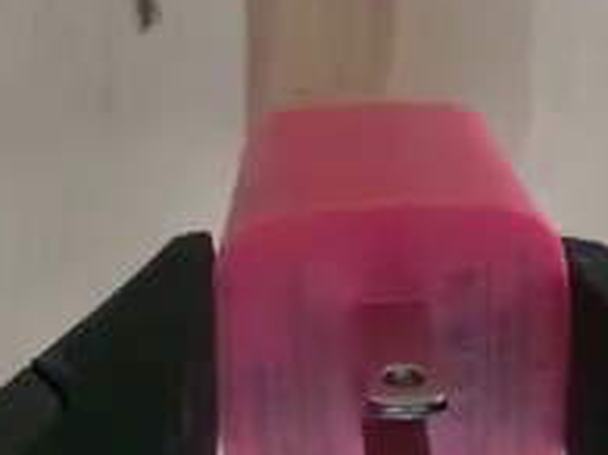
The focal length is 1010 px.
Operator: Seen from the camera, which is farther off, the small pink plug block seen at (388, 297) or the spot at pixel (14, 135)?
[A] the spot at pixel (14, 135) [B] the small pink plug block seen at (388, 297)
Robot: [A]
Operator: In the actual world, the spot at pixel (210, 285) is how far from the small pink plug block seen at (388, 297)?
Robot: 16 mm
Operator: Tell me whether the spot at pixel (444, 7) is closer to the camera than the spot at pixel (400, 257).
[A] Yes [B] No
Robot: [B]
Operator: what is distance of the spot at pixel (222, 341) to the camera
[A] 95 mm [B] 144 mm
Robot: [A]
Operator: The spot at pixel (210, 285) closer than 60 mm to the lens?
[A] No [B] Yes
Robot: [A]
